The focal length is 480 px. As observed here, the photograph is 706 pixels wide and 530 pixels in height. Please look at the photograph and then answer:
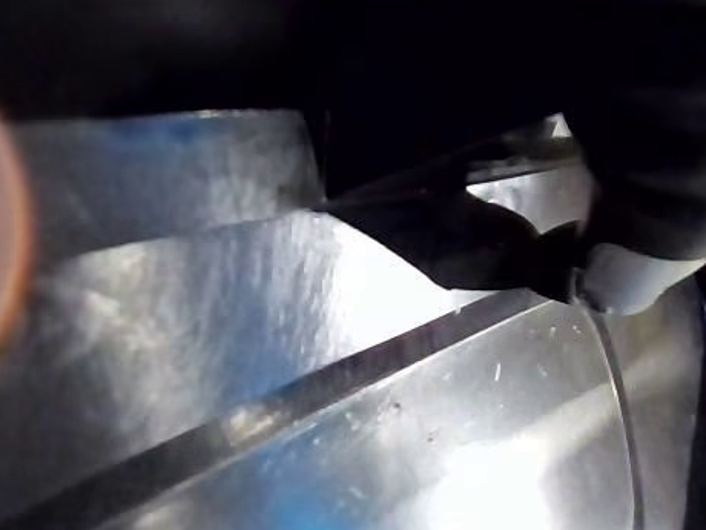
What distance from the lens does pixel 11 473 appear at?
0.06 m

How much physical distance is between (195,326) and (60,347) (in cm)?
1.7

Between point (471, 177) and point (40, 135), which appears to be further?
point (471, 177)

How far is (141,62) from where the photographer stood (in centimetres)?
7.2

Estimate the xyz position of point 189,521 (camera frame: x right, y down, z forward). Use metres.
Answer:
(-0.024, 0.038, 0.069)

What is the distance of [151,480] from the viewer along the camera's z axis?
6.7 cm

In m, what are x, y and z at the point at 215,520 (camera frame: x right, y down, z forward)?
(-0.021, 0.039, 0.070)

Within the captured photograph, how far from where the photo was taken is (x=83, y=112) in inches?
2.73

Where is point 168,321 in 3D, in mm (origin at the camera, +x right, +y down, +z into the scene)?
(-27, 8, 72)

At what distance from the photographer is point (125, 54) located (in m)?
0.07

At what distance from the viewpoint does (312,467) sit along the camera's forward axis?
0.08 metres

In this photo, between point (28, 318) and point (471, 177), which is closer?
point (28, 318)

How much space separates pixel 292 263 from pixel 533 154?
49mm

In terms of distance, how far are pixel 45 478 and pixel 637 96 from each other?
0.276 feet

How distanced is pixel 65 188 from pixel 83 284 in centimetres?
1.3

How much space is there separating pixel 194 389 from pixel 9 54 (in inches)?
1.91

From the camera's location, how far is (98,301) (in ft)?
0.22

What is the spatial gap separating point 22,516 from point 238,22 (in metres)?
0.07

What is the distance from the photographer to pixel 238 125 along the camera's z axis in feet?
0.26

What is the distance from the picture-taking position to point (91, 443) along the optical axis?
6.5 centimetres
